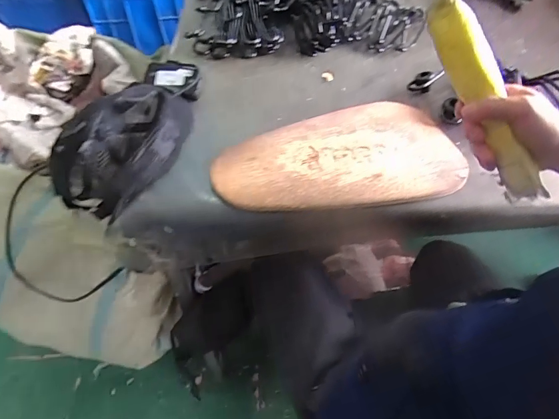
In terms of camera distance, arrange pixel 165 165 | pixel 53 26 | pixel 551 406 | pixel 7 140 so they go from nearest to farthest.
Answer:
pixel 551 406, pixel 165 165, pixel 7 140, pixel 53 26

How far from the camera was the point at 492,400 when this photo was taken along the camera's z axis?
350 mm

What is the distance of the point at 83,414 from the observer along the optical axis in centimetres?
103.8

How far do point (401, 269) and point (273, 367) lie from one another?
501mm

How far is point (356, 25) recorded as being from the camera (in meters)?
0.83

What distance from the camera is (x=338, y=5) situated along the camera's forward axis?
820 millimetres

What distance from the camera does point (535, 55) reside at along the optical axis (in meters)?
0.78

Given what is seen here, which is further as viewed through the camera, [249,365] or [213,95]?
[249,365]

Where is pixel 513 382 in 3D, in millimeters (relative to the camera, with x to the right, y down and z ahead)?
(209, 155, 352)

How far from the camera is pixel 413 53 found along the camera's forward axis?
0.79m

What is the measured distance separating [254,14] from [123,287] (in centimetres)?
59.3

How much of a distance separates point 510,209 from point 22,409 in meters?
1.26

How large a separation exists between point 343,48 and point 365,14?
116 mm

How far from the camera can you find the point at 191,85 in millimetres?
636

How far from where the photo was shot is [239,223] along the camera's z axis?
533 mm

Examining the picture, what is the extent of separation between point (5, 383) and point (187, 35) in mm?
1076

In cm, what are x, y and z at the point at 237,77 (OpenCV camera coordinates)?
(-7.8, -24.9, 74.1)

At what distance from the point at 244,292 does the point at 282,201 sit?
306 mm

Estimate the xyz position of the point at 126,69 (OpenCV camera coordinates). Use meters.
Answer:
(-0.348, -0.318, 0.897)

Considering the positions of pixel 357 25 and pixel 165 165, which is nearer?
pixel 165 165

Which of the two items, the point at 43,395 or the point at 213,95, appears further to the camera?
the point at 43,395

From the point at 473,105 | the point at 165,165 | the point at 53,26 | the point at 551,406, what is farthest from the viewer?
the point at 53,26

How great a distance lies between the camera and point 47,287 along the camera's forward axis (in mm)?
702
